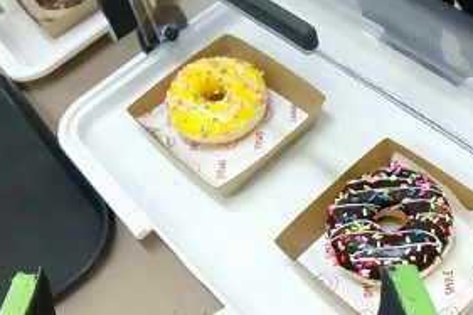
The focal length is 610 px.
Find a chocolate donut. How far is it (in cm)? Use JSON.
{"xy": [398, 194], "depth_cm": 43.9}
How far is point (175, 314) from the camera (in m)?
0.455
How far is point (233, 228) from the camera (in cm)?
49.1
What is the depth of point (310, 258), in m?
0.440
